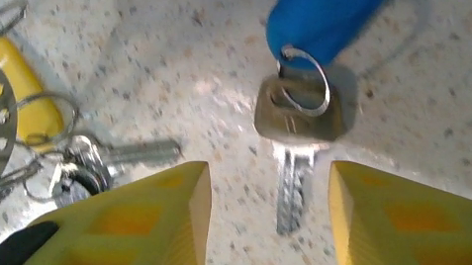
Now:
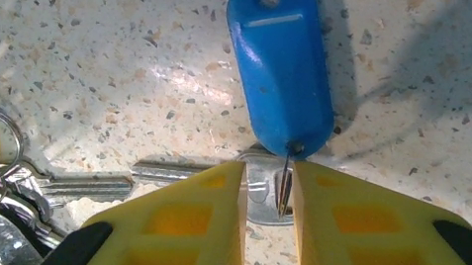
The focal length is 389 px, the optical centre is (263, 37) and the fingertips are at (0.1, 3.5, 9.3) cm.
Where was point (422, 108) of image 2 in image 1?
[450, 66]
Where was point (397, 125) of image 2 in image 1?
[427, 85]
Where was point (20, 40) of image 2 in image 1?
[88, 29]
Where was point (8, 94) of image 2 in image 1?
[78, 79]
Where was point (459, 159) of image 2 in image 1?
out of view
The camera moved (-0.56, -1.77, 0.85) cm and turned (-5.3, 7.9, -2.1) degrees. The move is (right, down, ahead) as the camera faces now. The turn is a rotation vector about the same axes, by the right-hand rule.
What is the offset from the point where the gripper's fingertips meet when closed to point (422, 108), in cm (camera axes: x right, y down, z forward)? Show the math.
Match in image 1: (450, 66)
Lens distortion: small
Corrected for the turn = (450, 66) rotated by (5.3, -7.9, 2.1) degrees = (387, 35)
Shift in y = 35 − 108 = -73 px
Pixels from centre = 35 − 37 = -2 px
Depth = (focal length × move down − pixels from centre × move ahead) ÷ shift = (389 × (-1.77) − (-2) × 0.85) ÷ (-73) = (-688.53 − (-1.7)) ÷ (-73) = -686.83 ÷ (-73) = 9.4 cm
Right of the camera = (x − centre x) × depth ÷ focal length = (422 − 263) × 9.4 ÷ 389 = 3.8 cm
Down from the camera = (y − centre y) × depth ÷ focal length = (108 − 37) × 9.4 ÷ 389 = 1.7 cm
Offset = (right, down, depth) − fingertips = (3.8, 1.7, 9.4) − (0.1, 3.5, 9.3) = (3.7, -1.8, 0.1) cm
Between the fingers? maybe
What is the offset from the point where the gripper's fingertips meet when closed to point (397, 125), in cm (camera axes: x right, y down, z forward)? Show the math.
Match in image 1: (427, 85)
Lens distortion: small
Corrected for the turn = (427, 85) rotated by (5.3, -7.9, 2.1) degrees = (365, 52)
Shift in y = 52 − 125 = -73 px
Pixels from centre = 52 − 37 = 15 px
Depth = (focal length × move down − pixels from centre × move ahead) ÷ shift = (389 × (-1.77) − 15 × 0.85) ÷ (-73) = (-688.53 − 12.75) ÷ (-73) = -701.28 ÷ (-73) = 9.6 cm
Right of the camera = (x − centre x) × depth ÷ focal length = (397 − 263) × 9.6 ÷ 389 = 3.3 cm
Down from the camera = (y − centre y) × depth ÷ focal length = (125 − 37) × 9.6 ÷ 389 = 2.2 cm
Offset = (right, down, depth) − fingertips = (3.3, 2.2, 9.6) − (0.1, 3.5, 9.3) = (3.2, -1.3, 0.3) cm
Between the fingers? maybe
